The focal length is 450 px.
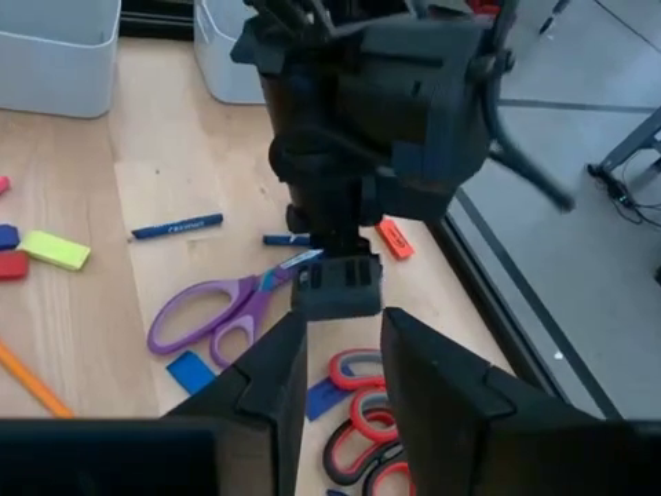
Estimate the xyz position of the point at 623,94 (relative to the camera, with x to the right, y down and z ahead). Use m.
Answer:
(2.160, -1.139, 3.439)

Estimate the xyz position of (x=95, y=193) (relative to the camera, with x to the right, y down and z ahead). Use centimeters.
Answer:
(-20.4, -4.7, 37.0)

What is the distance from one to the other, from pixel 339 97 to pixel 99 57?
264 mm

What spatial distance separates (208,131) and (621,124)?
3.418 meters

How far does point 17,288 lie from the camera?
30.0 centimetres

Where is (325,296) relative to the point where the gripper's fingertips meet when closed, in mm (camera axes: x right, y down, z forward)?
(-6, 10, 155)

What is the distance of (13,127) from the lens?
381mm

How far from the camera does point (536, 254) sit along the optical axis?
1.961 meters

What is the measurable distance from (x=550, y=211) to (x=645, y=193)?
0.822 meters

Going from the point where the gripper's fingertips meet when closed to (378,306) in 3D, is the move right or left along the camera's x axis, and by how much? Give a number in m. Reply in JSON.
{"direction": "right", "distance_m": 0.025}

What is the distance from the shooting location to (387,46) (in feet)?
0.680

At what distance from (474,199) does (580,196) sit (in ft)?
2.354

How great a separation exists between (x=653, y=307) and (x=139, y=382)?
7.523 feet

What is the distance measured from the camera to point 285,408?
0.214 feet

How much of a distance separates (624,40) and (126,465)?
5.382 meters

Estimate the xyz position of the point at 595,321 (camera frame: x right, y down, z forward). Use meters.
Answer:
(1.043, 0.292, 1.823)

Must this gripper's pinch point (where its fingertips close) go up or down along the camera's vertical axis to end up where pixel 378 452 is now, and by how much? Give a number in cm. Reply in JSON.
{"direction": "down", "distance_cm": 12.2}

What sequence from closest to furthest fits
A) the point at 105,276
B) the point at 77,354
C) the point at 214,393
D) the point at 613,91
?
the point at 214,393
the point at 77,354
the point at 105,276
the point at 613,91

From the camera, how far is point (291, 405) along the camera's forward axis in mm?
70

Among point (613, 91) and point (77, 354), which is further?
point (613, 91)

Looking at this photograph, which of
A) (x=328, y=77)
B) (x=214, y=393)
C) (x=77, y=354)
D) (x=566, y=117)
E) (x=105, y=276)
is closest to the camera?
(x=214, y=393)

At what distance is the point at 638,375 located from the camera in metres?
1.722

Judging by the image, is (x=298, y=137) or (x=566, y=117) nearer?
(x=298, y=137)

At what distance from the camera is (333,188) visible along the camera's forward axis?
0.924ft

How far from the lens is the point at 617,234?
226.5cm

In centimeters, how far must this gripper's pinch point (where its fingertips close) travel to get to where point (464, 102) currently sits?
13.2

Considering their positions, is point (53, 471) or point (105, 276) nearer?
point (53, 471)
